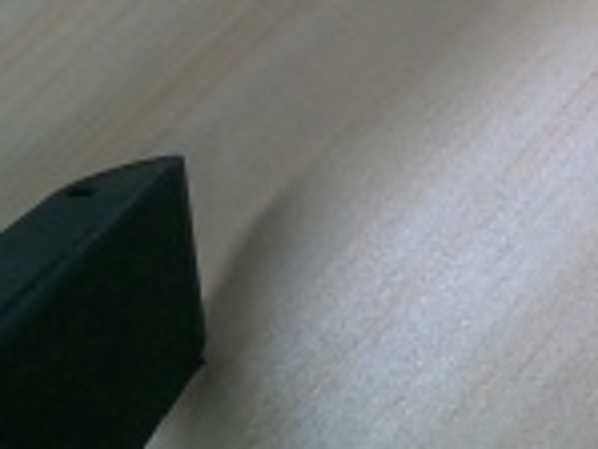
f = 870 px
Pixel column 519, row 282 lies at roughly 4.3 inches from the camera.
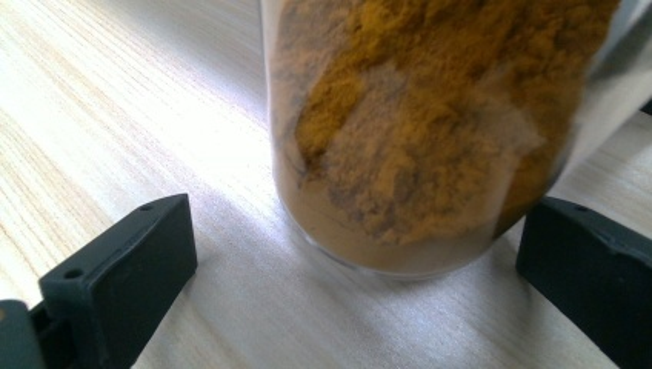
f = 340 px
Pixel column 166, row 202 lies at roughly 3.3 inches from the camera.
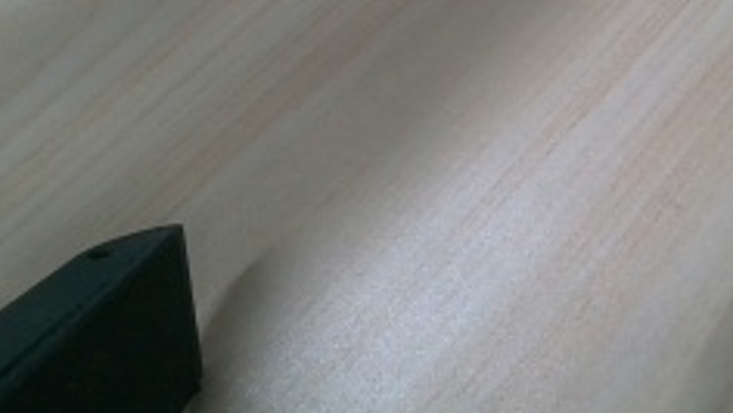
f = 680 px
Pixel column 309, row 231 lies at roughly 4.6 inches from the camera.
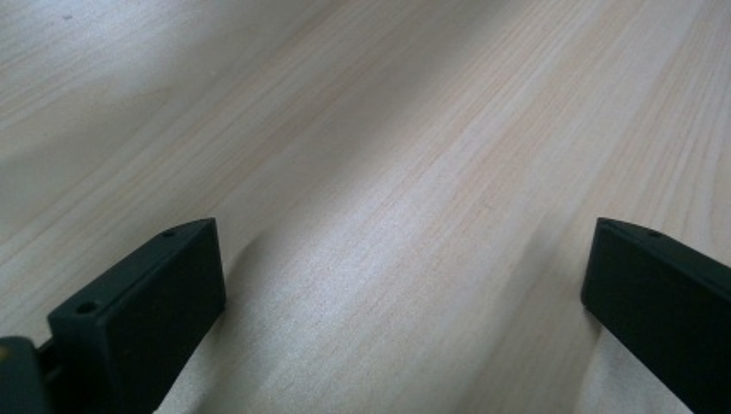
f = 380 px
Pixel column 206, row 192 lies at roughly 4.7 inches from the camera.
